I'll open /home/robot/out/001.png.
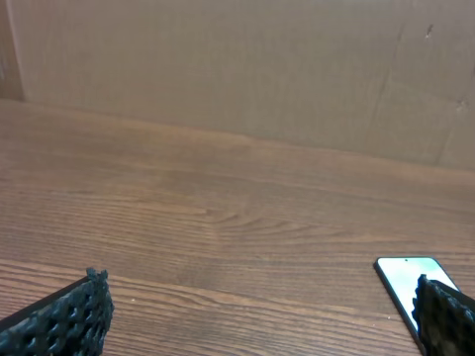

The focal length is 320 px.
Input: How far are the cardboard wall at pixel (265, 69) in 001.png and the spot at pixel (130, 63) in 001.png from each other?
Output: 0.248 meters
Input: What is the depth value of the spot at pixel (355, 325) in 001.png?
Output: 0.279 meters
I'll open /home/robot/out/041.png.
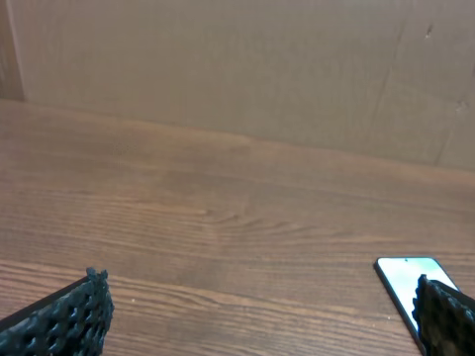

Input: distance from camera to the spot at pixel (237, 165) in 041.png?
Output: 0.521 meters
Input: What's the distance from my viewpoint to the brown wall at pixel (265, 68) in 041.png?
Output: 0.572 meters
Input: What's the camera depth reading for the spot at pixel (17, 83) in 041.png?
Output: 0.664 meters
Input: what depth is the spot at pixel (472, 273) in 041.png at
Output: 0.344 meters
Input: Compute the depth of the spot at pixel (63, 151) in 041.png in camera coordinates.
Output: 0.511 meters
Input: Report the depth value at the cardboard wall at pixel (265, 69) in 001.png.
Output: 0.573 meters
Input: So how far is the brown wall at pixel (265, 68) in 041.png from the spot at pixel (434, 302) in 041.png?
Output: 0.542 meters
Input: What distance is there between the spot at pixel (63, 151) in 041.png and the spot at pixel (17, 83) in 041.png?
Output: 0.269 meters
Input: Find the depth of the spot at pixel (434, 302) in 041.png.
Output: 0.081 meters
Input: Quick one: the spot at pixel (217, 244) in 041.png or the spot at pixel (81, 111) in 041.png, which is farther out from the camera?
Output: The spot at pixel (81, 111) in 041.png
